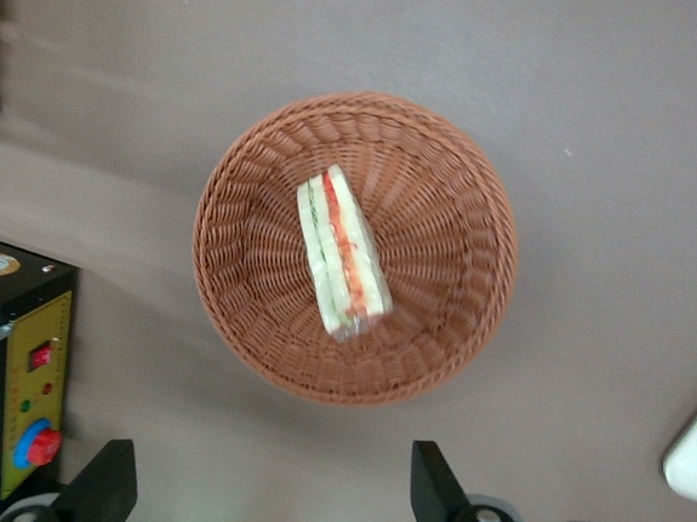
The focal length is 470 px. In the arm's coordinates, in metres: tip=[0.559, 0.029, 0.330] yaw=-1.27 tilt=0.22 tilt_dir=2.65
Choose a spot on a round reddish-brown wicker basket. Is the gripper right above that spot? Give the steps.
Round reddish-brown wicker basket: pixel (428, 190)
Where the gripper would land: (340, 273)
Gap right in the image ≈ 0.072 m
Gap up in the image ≈ 0.056 m
Image right, in the arm's axes = (cos(yaw), sin(yaw)) = (cos(-1.27), sin(-1.27)) = (0.296, -0.955)
Image up, in the arm's axes = (-sin(yaw), cos(yaw)) = (0.955, 0.296)
Move = gap right × image right + gap up × image up = 0.072 × (0.296, -0.955) + 0.056 × (0.955, 0.296) = (0.075, -0.052) m
New position = tip + move = (0.559, 0.029) + (0.075, -0.052) = (0.634, -0.023) m
Distance to move = √(0.075² + (-0.052)²) = 0.091 m
Lined up (within 0.02 m)? 0.091 ≥ 0.02, so no
